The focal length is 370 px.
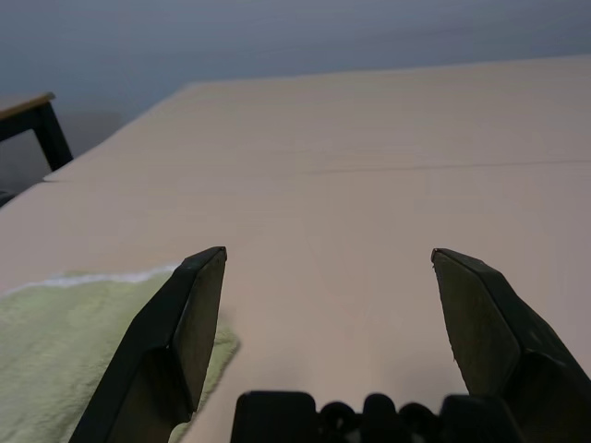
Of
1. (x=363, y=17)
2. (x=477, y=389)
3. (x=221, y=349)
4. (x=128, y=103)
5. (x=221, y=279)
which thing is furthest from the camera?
(x=128, y=103)

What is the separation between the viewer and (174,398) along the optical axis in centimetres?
8.4

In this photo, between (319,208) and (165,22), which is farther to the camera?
(165,22)

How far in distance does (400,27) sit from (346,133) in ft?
1.76

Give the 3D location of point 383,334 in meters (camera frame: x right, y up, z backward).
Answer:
(0.050, -0.061, -0.204)

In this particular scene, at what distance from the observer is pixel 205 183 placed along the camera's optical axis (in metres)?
0.41

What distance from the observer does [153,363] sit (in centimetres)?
7.6

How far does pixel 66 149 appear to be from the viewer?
104.7 cm

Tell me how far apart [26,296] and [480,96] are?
0.66 meters

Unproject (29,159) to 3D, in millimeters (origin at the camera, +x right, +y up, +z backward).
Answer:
(-1150, 286, -1567)

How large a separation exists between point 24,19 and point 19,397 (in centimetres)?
141.5

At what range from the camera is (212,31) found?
100.6 centimetres

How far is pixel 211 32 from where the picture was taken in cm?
101.0

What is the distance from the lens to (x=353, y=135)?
1.626 ft

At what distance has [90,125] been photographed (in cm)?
130.0

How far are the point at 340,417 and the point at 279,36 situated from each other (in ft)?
3.40

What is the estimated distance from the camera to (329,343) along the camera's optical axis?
20.2 cm

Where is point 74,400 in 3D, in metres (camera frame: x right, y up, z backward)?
(-0.080, -0.063, -0.131)

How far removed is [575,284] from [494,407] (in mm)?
220

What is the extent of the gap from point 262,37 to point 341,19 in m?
0.21

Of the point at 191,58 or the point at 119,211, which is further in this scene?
the point at 191,58

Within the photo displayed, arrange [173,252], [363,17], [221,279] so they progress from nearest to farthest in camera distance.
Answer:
1. [221,279]
2. [173,252]
3. [363,17]
